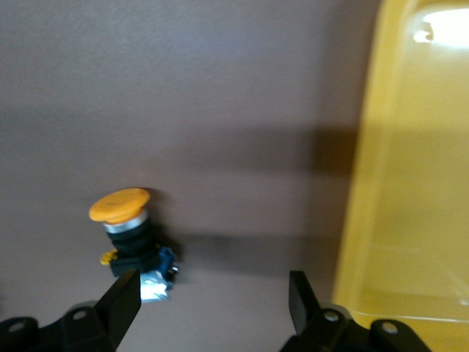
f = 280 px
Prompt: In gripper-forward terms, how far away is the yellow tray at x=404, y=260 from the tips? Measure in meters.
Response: ~0.039 m

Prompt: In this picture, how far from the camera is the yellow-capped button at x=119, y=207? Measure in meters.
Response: ~0.176 m

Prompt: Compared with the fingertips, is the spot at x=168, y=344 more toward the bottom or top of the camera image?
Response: bottom

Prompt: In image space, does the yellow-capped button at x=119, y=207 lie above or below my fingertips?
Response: above

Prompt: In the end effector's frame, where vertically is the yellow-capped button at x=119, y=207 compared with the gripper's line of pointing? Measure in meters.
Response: 0.039 m up

